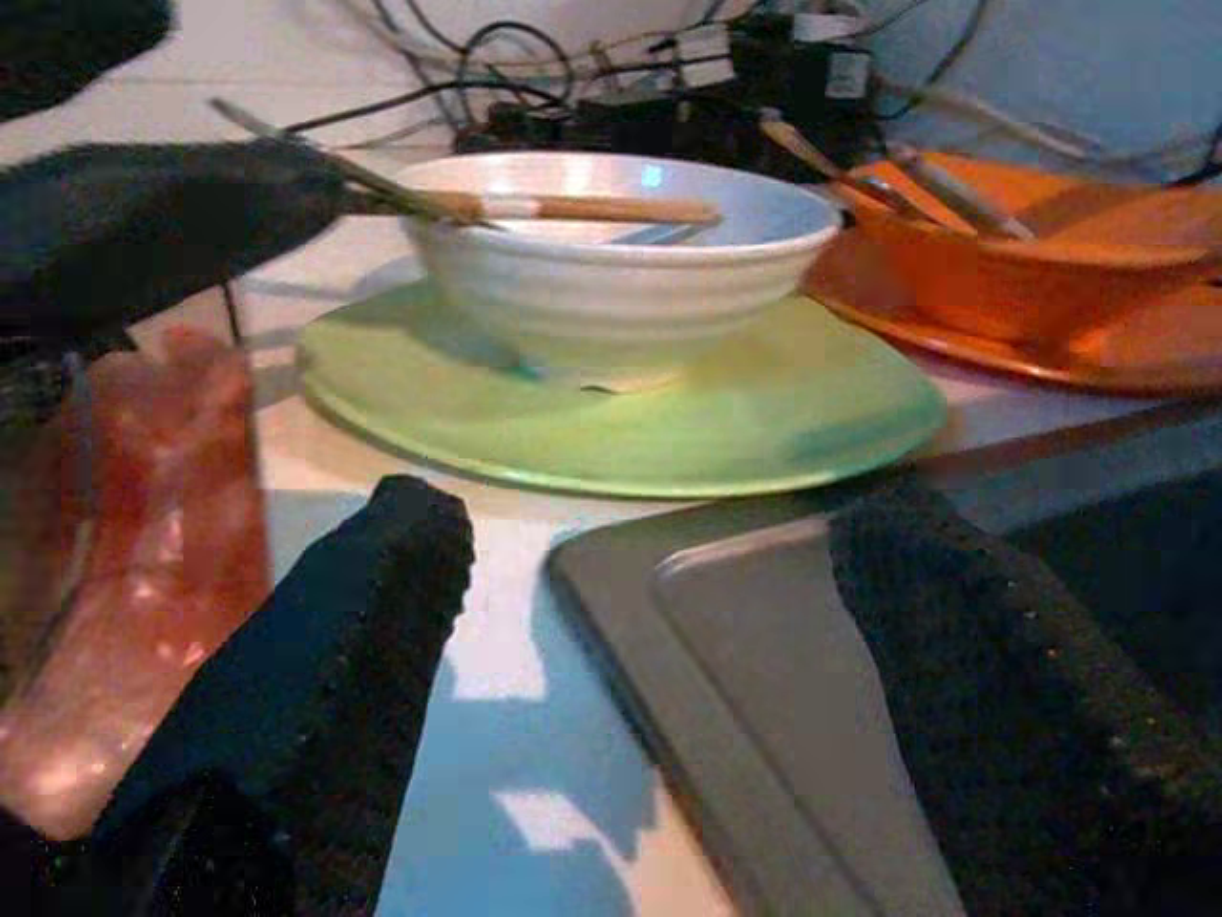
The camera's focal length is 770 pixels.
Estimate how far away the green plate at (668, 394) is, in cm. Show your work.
True size: about 21.7 cm
Edge pixels: (303, 382), (944, 404)
Size in pixels = sqrt((944 - 303)^2 + (404 - 382)^2) = 641 px
Distance from the camera = focal length * true size / size in pixels = 770 * 21.7 / 641 = 26.1 cm
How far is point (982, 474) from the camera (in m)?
0.253
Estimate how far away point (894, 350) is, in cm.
30.7
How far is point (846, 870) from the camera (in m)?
0.130
